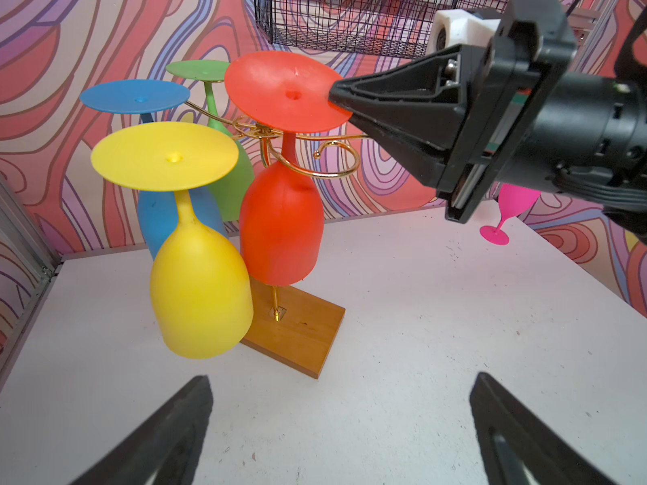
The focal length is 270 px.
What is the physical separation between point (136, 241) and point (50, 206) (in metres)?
0.142

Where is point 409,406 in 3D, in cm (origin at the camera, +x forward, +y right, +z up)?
(39.7, 12.8, -22.5)

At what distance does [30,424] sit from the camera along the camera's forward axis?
1.181ft

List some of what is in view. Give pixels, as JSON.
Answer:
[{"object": "wine glass rack", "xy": [299, 335]}, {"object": "red wine glass", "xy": [280, 226]}]

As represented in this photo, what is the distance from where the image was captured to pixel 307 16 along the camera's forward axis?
47.0 cm

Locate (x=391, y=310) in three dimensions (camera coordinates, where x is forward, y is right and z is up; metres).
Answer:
(0.516, 0.132, -0.122)

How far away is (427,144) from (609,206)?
0.104 meters

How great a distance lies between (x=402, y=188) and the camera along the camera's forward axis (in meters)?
0.756

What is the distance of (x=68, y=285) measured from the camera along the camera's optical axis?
20.12 inches

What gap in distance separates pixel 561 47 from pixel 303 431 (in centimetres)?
42.3

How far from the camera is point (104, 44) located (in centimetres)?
42.2

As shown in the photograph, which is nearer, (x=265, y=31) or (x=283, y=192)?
(x=283, y=192)

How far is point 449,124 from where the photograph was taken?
0.127m

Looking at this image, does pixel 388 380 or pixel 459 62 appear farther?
pixel 388 380

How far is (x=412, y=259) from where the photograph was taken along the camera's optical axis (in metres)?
0.621

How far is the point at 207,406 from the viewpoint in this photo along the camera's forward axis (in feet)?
0.318

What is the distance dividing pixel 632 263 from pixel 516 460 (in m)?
0.841

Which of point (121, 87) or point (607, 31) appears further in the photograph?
point (607, 31)
